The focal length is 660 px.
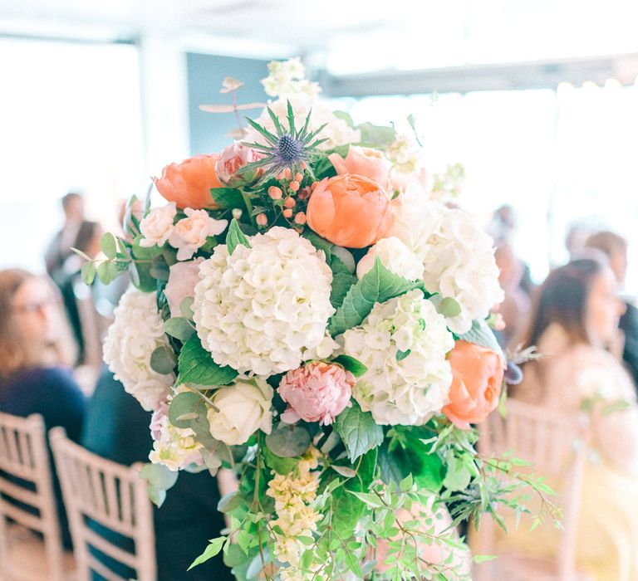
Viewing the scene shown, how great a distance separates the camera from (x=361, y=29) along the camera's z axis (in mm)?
5203

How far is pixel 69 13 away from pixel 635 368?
4.27 m

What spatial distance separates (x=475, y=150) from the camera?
16.5ft

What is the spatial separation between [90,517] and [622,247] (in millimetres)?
2312

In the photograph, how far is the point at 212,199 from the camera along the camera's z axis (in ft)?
2.42

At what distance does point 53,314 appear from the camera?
7.49 ft

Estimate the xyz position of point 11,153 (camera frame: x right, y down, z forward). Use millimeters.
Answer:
(-2318, -1029, 4973)

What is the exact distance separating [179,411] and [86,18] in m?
4.90

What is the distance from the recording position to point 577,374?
81.9 inches

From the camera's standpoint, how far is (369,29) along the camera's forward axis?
5172mm

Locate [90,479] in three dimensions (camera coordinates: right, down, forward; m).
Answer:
(-0.66, 0.55, 1.91)

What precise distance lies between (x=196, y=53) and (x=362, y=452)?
5.54 meters

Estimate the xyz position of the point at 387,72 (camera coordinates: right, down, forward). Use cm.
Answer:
(59, -187, 567)

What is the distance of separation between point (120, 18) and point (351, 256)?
15.8 feet

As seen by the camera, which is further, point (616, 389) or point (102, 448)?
point (616, 389)

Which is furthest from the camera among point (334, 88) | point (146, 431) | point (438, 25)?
point (334, 88)

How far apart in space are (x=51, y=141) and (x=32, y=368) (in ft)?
11.9

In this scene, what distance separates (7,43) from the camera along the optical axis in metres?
4.74

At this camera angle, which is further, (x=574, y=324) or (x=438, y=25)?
(x=438, y=25)

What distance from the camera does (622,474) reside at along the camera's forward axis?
2.04 metres

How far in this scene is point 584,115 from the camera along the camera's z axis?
14.9 feet

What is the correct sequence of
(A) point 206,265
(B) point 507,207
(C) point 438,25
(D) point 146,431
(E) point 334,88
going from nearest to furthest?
1. (A) point 206,265
2. (D) point 146,431
3. (B) point 507,207
4. (C) point 438,25
5. (E) point 334,88
